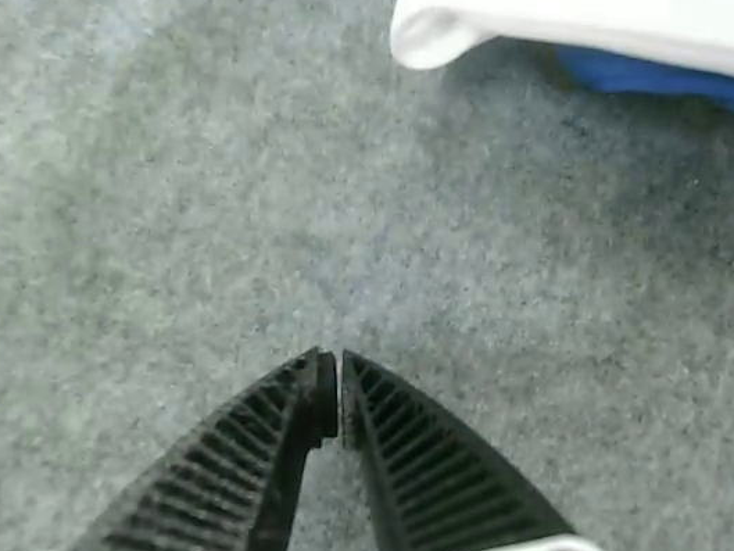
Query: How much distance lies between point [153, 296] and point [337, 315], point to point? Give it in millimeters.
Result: about 39 mm
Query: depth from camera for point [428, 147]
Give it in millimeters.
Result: about 145 mm
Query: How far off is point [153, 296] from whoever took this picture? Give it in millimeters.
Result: about 134 mm
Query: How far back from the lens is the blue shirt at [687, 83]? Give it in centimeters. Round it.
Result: about 12 cm
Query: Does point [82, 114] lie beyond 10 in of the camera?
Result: no
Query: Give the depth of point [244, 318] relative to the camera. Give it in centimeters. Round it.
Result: about 14 cm
